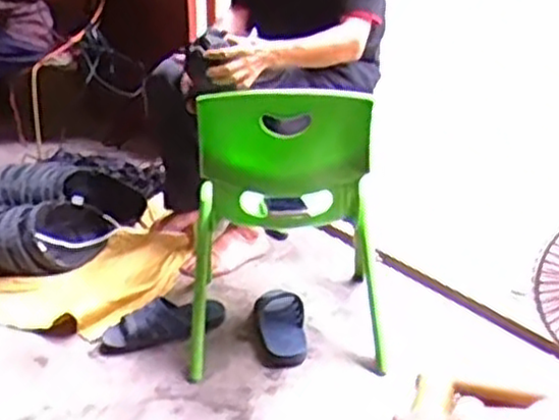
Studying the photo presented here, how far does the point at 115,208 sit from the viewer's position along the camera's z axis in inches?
79.18

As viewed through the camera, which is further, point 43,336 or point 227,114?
point 43,336

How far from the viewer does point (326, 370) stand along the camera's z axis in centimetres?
142.9

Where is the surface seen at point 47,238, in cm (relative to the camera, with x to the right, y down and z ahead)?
(-54.5, 6.6, 184.0)

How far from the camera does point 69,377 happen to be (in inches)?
57.19

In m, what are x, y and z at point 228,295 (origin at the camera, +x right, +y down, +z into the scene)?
(-0.113, 0.190, 1.729)

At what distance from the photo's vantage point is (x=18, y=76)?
2.356 meters

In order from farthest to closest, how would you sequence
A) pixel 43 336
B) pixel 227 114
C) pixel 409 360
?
pixel 43 336
pixel 409 360
pixel 227 114

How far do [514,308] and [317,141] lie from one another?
2.354 feet

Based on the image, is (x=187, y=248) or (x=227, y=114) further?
(x=187, y=248)

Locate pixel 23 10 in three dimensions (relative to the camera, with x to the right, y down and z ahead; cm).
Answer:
(-71.9, -56.1, 220.5)

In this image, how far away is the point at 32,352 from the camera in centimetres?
151.0

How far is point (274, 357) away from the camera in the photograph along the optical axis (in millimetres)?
1452

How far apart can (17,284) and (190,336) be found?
18.83 inches

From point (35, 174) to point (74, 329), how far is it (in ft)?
1.931

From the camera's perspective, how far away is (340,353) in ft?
4.830

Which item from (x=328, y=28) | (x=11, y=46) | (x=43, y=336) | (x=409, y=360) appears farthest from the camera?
(x=11, y=46)

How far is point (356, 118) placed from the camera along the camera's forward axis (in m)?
1.259

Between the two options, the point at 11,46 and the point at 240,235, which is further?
the point at 11,46

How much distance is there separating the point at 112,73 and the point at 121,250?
798mm

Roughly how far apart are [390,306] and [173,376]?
1.391 ft

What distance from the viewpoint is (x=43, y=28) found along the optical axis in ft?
7.631

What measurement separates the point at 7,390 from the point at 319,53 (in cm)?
94.7
